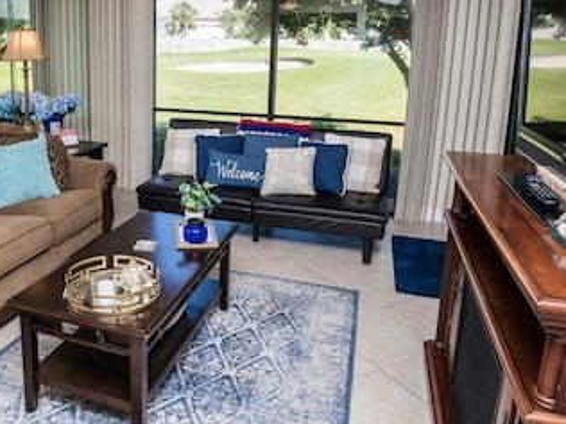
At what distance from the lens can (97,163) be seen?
425cm

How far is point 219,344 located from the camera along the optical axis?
315 centimetres

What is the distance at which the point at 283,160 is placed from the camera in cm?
463

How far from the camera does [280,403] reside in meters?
2.71

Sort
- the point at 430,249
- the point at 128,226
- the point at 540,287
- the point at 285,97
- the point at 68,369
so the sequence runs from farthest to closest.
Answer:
the point at 285,97 → the point at 430,249 → the point at 128,226 → the point at 68,369 → the point at 540,287

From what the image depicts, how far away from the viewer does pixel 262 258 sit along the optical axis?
442 cm

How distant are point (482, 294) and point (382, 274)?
239cm

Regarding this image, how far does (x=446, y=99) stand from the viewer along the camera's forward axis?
213 inches

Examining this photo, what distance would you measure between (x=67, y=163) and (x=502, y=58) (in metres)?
3.54

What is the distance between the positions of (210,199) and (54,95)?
140 inches

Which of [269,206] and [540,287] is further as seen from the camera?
[269,206]

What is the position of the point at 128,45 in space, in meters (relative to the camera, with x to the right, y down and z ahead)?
(-1.58, -1.71, 5.75)

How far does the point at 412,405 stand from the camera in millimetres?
2813

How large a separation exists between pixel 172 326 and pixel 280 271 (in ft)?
4.69

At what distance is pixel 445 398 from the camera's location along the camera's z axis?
2678 mm

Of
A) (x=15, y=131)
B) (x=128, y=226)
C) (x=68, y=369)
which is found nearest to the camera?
(x=68, y=369)

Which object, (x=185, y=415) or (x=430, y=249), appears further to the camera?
(x=430, y=249)

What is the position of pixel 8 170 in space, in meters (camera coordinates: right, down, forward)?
(-1.83, -0.27, 3.65)

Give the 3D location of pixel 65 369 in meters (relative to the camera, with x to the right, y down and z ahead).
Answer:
(-0.95, 0.69, 2.47)

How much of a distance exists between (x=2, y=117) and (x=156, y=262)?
2709 mm

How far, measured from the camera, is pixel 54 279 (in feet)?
8.45

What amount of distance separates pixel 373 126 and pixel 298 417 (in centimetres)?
360

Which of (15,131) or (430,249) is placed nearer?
(15,131)
